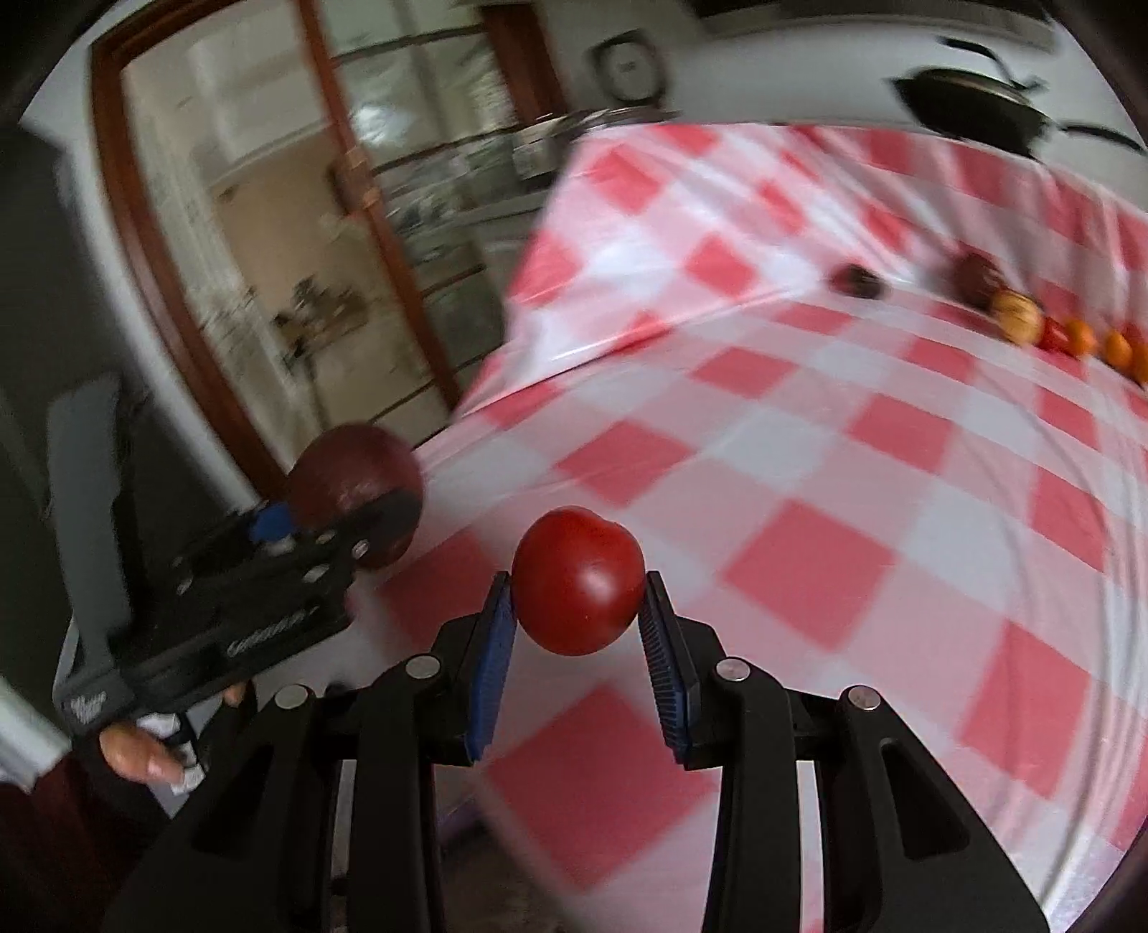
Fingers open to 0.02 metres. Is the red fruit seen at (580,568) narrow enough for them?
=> no
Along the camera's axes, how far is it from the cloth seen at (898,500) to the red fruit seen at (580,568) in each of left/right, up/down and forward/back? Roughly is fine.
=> left 0.14 metres, down 0.01 metres, back 0.06 metres
